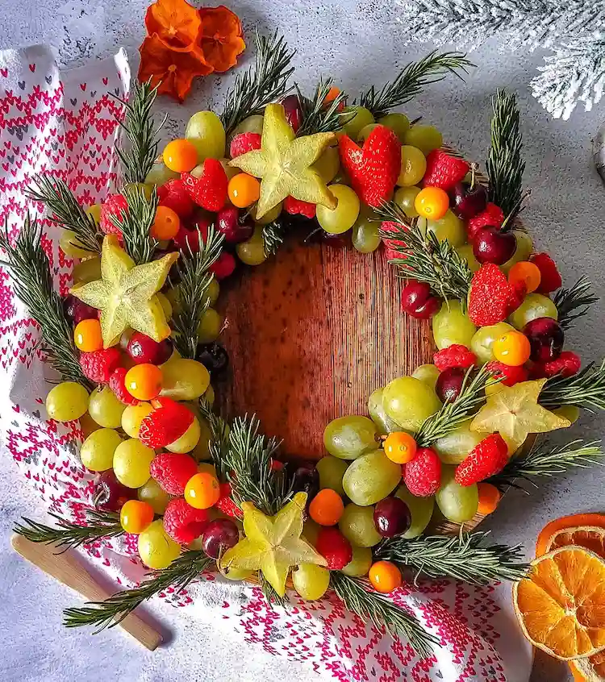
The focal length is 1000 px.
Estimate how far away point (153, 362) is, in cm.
51.1
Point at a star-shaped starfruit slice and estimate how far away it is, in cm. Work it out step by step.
Location: (286, 164)
Endpoints: (264, 109), (302, 201)
Span in pixels = √((302 − 264)² + (201 − 109)²) = 100 px
Physical span ≈ 5.1 cm
Depth = focal length × physical span / span in pixels = 1000 × 5.1 / 100 = 51.0 cm
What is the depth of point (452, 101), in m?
0.646
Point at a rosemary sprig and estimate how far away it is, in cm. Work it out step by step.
Location: (457, 558)
Endpoints: (377, 548), (528, 566)
Span in pixels = √((528 − 377)² + (566 − 548)²) = 152 px
Physical span ≈ 7.8 cm
Depth = focal length × physical span / span in pixels = 1000 × 7.8 / 152 = 51.3 cm
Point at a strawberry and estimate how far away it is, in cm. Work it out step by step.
Location: (372, 164)
Endpoints: (373, 205), (376, 126)
Span in pixels = √((376 − 373)² + (205 − 126)²) = 79 px
Physical span ≈ 4.2 cm
Depth = focal length × physical span / span in pixels = 1000 × 4.2 / 79 = 53.2 cm
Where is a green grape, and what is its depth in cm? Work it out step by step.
Location: (371, 478)
Endpoints: (347, 496), (394, 462)
Span in pixels = √((394 − 347)² + (496 − 462)²) = 58 px
Physical span ≈ 3.0 cm
Depth = focal length × physical span / span in pixels = 1000 × 3.0 / 58 = 51.7 cm
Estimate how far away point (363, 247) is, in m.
0.567
